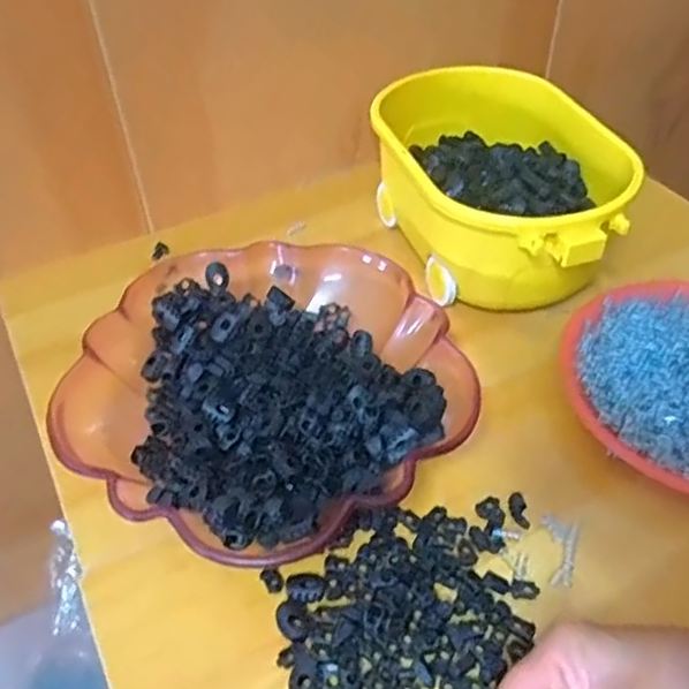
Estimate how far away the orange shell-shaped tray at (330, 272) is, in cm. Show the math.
Endpoints: (46, 412), (480, 412)
Real span ≈ 29.0 cm
Span in pixels = 480 − 46 = 434 px
Focal length ≈ 710 px
Distance from the camera = focal length × real span / span in pixels = 710 × 29.0 / 434 = 47.4 cm
